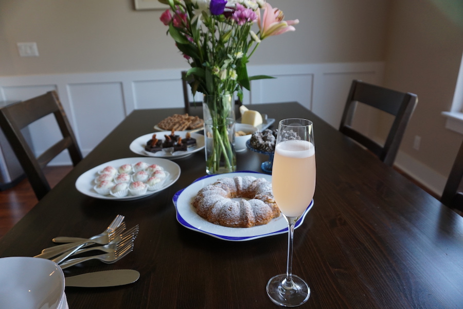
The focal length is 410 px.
The glass vase at (219, 133) is roughly 8 cm across.
The vector from the white round plate at (218, 230) to the white bowl at (243, 138) has a length of 56 cm.
In camera coordinates, the glass vase at (219, 133) has a depth of 118 cm.
Tip to tip, the glass vase at (219, 133) measures about 22 cm.
Measured across, the silver butter knife at (103, 278) comes to 3 cm.
